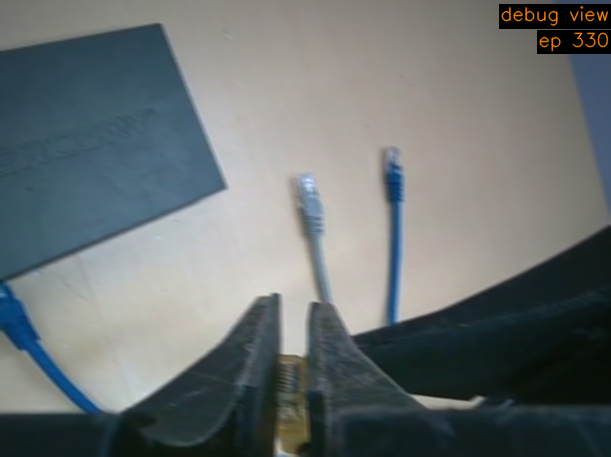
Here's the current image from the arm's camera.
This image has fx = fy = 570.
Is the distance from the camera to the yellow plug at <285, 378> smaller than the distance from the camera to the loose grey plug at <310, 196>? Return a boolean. true
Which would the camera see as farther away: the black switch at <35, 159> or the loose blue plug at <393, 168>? the loose blue plug
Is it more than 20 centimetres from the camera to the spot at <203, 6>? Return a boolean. true
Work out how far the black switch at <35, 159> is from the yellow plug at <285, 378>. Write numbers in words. twenty centimetres
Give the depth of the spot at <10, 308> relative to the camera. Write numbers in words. twenty-six centimetres
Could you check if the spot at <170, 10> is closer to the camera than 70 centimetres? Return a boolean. true
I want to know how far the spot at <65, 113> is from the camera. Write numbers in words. twenty-eight centimetres
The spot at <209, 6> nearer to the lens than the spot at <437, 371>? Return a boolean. false
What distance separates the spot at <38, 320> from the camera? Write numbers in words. twenty-nine centimetres
